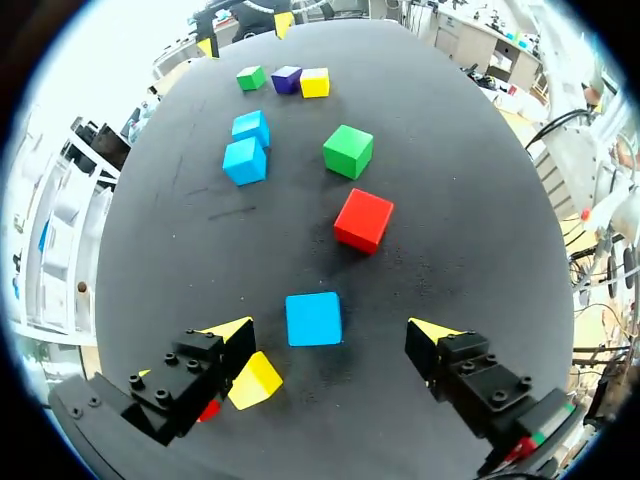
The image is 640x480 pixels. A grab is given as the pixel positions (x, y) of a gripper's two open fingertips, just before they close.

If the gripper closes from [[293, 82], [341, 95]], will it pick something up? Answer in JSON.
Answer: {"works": false, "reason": "blocked"}

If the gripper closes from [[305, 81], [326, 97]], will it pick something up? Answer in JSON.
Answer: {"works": false, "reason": "blocked"}

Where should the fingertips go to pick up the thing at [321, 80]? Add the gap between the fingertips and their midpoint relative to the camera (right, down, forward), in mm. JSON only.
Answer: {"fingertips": [[299, 103], [330, 75]], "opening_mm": 81, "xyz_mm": [-17, -198, 212]}

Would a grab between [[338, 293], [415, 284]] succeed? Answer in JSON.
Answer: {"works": false, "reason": "finger_hits_object"}

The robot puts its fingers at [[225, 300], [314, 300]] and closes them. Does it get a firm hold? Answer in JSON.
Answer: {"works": false, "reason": "finger_hits_object"}

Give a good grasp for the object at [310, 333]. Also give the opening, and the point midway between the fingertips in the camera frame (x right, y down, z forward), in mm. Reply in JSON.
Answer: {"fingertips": [[280, 319], [358, 314]], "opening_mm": 53, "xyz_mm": [-7, 49, 136]}

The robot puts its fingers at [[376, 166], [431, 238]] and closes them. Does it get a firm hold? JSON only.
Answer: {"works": false, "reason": "misses"}

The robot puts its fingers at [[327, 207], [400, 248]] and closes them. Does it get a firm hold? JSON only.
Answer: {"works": true}

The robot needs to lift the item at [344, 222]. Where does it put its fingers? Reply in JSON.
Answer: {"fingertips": [[331, 214], [396, 241]]}

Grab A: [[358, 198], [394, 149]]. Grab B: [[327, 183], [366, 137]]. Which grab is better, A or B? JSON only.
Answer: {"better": "B", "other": "slips"}

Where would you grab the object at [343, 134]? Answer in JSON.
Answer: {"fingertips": [[318, 153], [378, 170]]}

